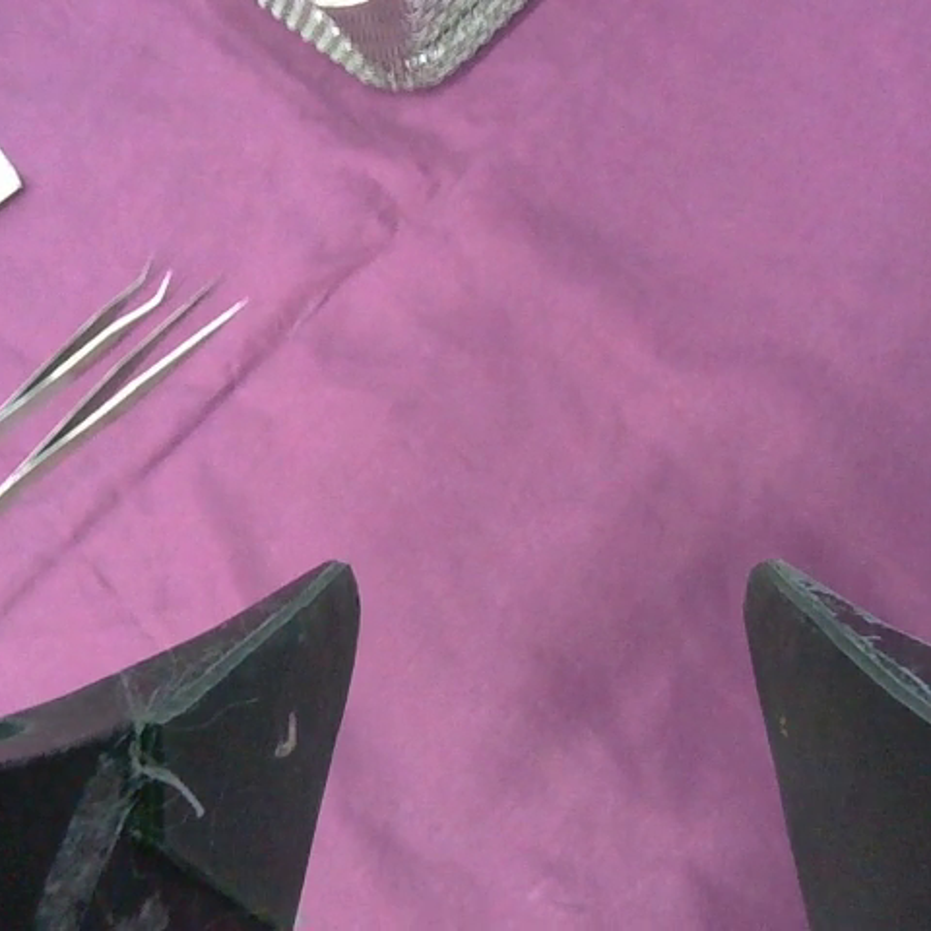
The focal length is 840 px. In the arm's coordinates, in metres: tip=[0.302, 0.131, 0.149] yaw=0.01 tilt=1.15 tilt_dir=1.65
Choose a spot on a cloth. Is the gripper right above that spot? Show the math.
Cloth: pixel (858, 289)
Going straight down, the gripper lands at: (621, 638)
Gap right in the image ≈ 0.088 m
Gap up in the image ≈ 0.120 m
Image right, in the arm's axes = (cos(yaw), sin(yaw)) = (cos(0.01), sin(0.01)) = (1.000, 0.010)
Image up, in the arm's axes = (-sin(yaw), cos(yaw)) = (-0.010, 1.000)
Move = gap right × image right + gap up × image up = 0.088 × (1.000, 0.010) + 0.120 × (-0.010, 1.000) = (0.087, 0.121) m
Target = tip + move = (0.302, 0.131) + (0.087, 0.121) = (0.389, 0.252) m
Distance to move = √(0.087² + 0.121²) = 0.149 m
Lined up (within 0.02 m)? 0.149 ≥ 0.02, so no
